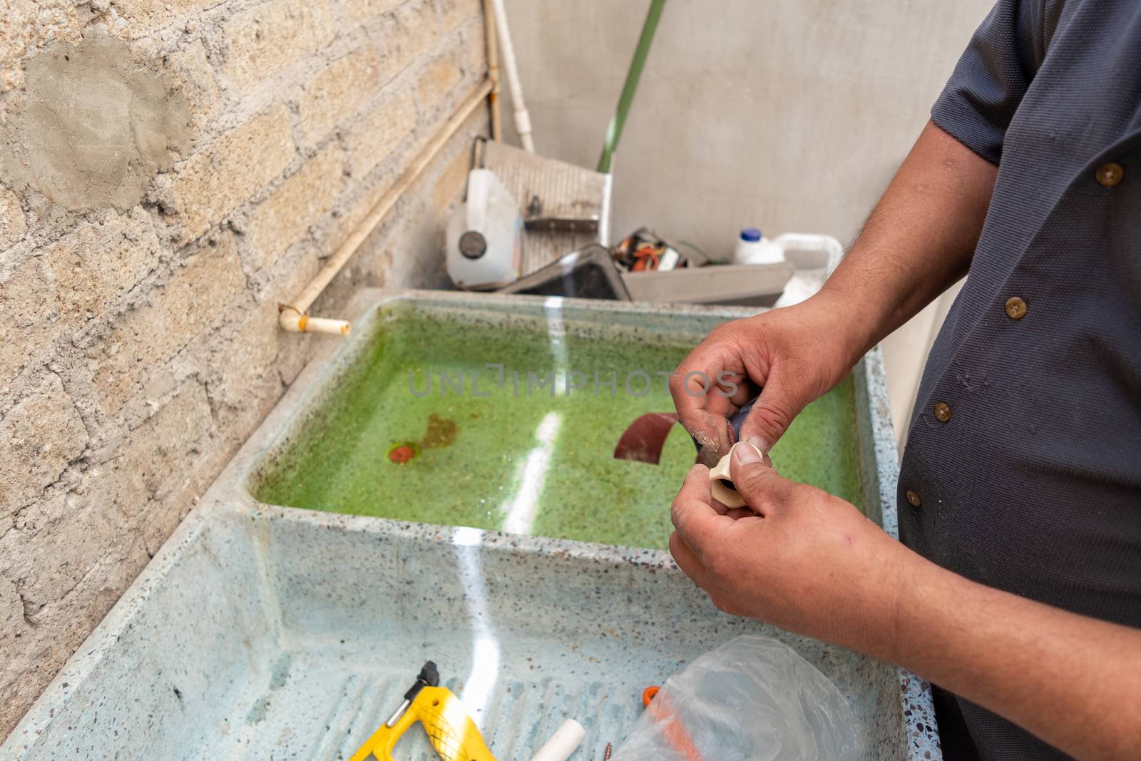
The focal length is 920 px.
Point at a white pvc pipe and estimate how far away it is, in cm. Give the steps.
Pixel: (313, 324)
Edges: (279, 319), (351, 329)
Size in the image = √((351 − 279)² + (329 − 319)²) = 73 px
True size ≈ 9.5 cm
Distance = focal length × true size ÷ size in the image = 920 × 9.5 ÷ 73 = 119.7 cm
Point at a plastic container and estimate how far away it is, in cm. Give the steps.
Pixel: (484, 235)
Edges: (481, 290), (490, 170)
Size in the image = √((490 − 481)² + (290 − 170)²) = 120 px
True size ≈ 21.4 cm
Distance = focal length × true size ÷ size in the image = 920 × 21.4 ÷ 120 = 164.1 cm
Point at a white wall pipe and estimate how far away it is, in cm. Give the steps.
Pixel: (365, 230)
Edges: (290, 332), (484, 81)
Size in the image = √((484 − 290)² + (332 − 81)²) = 317 px
True size ≈ 46.6 cm
Distance = focal length × true size ÷ size in the image = 920 × 46.6 ÷ 317 = 135.2 cm
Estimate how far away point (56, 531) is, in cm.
88.8
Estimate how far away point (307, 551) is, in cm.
103.3
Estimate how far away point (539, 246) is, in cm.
180.6
